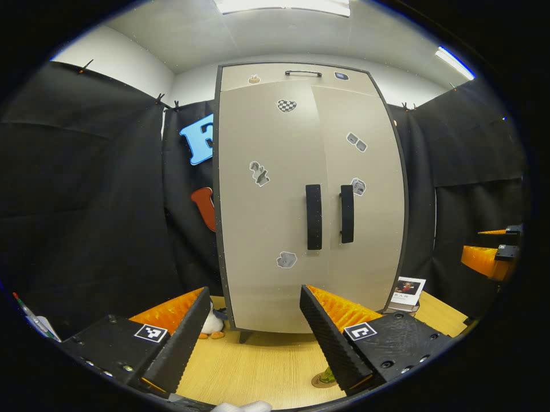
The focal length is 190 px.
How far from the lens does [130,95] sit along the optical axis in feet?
1.821

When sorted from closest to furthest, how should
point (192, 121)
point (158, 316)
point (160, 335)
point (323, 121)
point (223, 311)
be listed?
point (160, 335)
point (158, 316)
point (323, 121)
point (223, 311)
point (192, 121)

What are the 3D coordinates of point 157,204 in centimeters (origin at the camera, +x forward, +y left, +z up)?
(89.1, 65.7, 1.2)

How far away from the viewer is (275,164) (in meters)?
0.415

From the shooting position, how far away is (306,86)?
39.7 cm

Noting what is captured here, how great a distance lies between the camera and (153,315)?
76mm

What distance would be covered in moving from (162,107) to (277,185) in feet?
3.490

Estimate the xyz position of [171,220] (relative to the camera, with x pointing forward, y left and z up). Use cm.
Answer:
(100.3, 63.2, -9.6)

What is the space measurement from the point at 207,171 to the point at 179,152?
0.786 ft

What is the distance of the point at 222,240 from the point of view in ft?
1.449

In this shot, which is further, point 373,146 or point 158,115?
point 158,115

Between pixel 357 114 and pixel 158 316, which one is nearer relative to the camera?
pixel 158 316

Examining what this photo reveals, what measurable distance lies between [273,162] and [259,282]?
335mm

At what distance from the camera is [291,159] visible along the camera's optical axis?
40.9 cm

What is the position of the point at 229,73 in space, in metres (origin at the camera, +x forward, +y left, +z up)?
(0.405, 0.123, 0.454)

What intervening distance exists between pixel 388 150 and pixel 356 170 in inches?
5.30

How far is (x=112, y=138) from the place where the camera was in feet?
1.810

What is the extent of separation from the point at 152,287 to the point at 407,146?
5.929 feet

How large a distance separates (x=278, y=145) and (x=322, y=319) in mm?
400

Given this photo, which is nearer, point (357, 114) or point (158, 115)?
point (357, 114)

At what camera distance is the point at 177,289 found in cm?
94.5

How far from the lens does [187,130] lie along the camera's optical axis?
0.985 metres

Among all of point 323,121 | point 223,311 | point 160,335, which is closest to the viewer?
point 160,335
